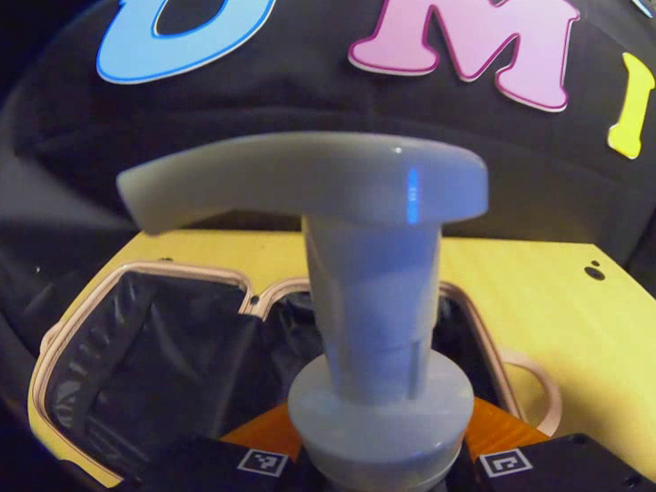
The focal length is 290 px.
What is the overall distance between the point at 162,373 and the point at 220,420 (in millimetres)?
103

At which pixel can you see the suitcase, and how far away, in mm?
[174, 348], 257 mm

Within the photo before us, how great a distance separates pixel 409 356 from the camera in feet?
0.195

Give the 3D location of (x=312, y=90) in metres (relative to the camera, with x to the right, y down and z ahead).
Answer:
(-0.032, -0.232, 0.327)

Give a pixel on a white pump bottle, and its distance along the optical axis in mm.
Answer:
(370, 286), 51 mm

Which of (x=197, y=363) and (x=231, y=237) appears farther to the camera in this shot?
(x=231, y=237)

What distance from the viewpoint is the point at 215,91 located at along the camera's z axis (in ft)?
1.047

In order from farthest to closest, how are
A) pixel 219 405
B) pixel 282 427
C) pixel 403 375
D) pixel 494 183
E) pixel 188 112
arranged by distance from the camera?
pixel 494 183, pixel 188 112, pixel 219 405, pixel 282 427, pixel 403 375

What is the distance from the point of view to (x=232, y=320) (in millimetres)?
272

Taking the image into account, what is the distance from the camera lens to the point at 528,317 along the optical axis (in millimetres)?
341

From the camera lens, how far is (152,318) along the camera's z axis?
11.59 inches

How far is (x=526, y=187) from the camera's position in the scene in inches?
16.78

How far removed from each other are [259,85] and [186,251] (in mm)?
368

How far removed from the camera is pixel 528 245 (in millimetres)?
505

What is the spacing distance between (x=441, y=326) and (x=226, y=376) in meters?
0.234

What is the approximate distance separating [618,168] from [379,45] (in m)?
0.597

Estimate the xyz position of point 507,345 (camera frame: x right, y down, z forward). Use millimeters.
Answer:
(231, 151, 300)

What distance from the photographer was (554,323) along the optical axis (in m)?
0.322

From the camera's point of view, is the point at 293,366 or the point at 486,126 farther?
the point at 486,126
